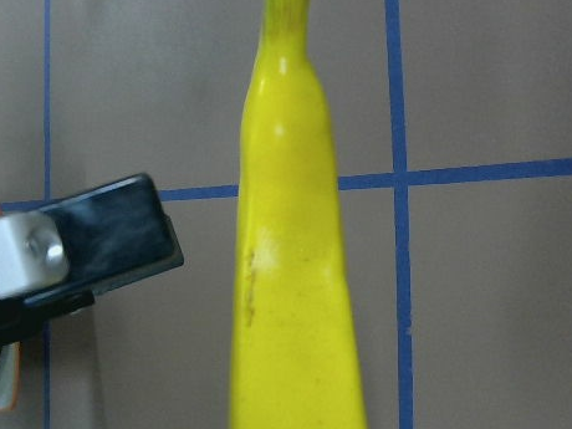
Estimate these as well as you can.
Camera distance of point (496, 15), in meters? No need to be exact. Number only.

0.37

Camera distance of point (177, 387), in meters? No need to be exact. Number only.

0.51

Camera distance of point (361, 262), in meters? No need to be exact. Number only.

0.41

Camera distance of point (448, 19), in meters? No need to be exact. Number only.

0.38

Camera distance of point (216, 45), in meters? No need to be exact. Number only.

0.49

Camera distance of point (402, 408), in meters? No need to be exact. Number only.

0.40

